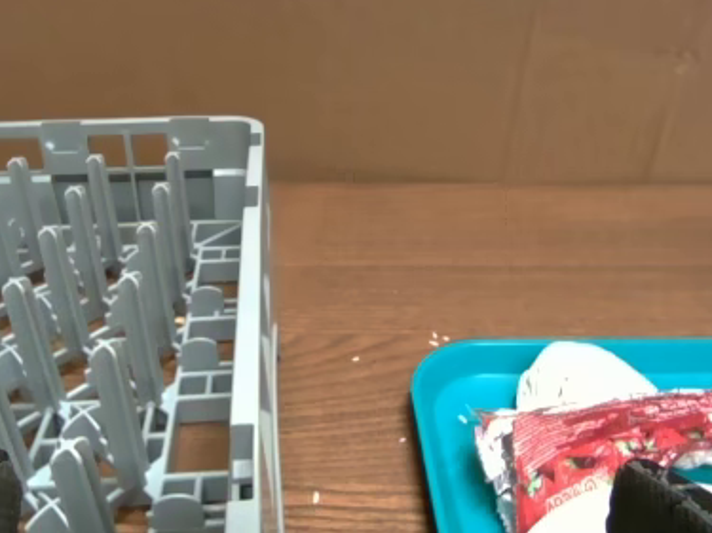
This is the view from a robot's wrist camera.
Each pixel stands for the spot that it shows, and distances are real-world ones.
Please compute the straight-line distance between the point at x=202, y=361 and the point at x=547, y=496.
about 0.182 metres
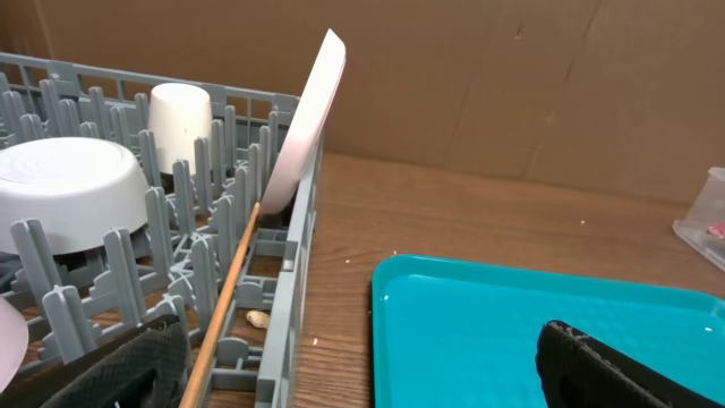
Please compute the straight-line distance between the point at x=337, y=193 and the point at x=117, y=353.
about 0.433 metres
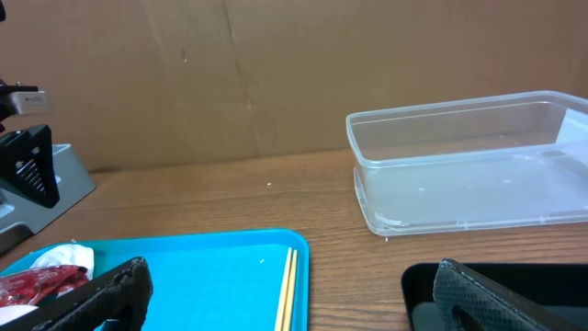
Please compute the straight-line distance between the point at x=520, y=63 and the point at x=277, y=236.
about 0.521 metres
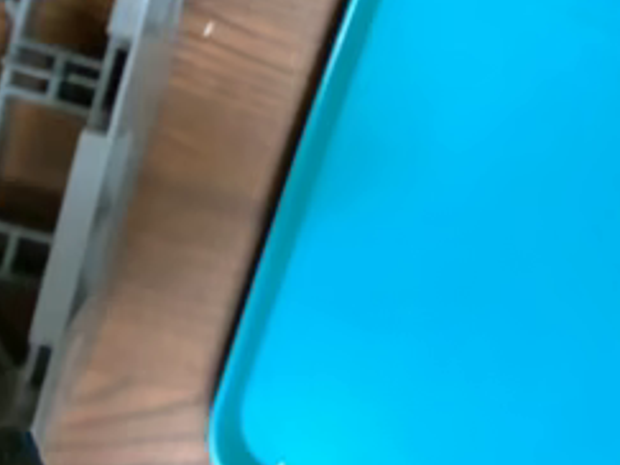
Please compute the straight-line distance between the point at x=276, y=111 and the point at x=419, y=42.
about 0.068 metres
